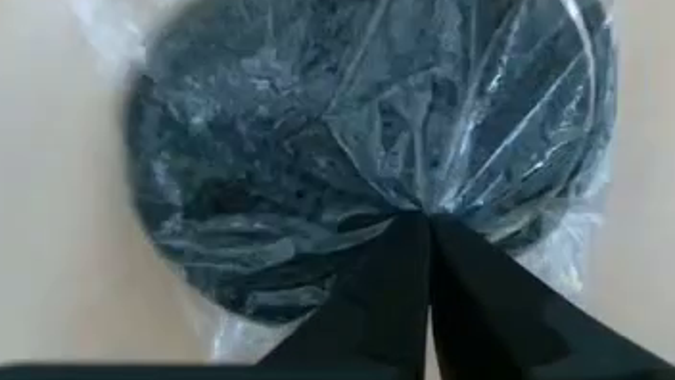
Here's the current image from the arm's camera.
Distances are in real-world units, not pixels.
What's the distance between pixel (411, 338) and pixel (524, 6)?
I get 8.7 cm.
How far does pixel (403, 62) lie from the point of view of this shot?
It's about 12.5 cm away.
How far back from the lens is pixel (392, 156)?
About 12.3 cm.
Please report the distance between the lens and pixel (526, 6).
Approximately 12.6 cm.
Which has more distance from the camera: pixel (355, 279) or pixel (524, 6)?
Pixel (524, 6) lies farther out.
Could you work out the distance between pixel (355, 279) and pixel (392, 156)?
Estimated: 4.8 cm.
